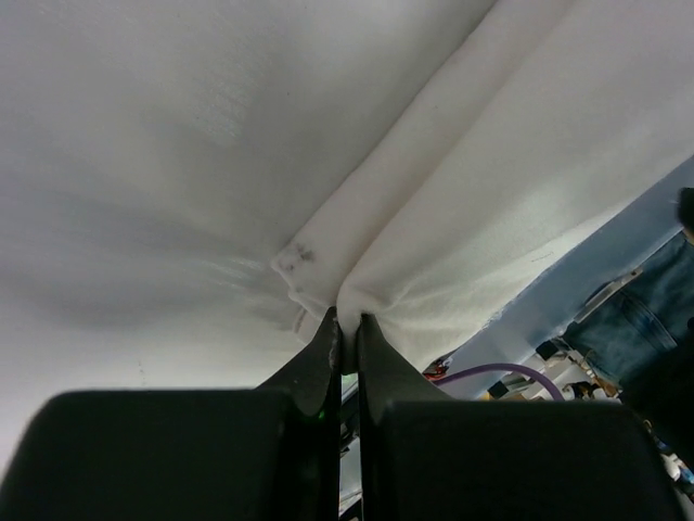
Compute the distance between the fingertips and the t-shirt seen at x=488, y=195. Answer: I'd put it at 6.1 centimeters.
